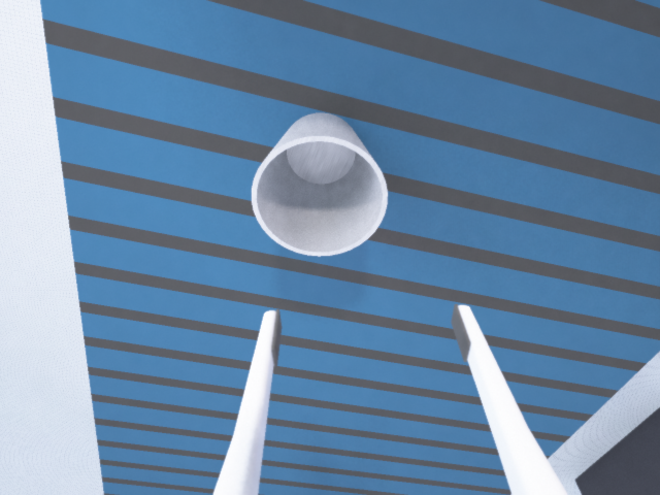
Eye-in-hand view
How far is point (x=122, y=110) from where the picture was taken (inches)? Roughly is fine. 12 in from the camera.
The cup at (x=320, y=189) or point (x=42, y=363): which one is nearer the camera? That's the cup at (x=320, y=189).
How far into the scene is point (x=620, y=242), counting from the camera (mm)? Approximately 363 mm.
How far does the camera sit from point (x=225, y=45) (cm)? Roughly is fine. 27 cm or so.
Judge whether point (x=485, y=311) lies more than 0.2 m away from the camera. Yes
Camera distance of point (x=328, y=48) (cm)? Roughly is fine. I'd say 27 cm.
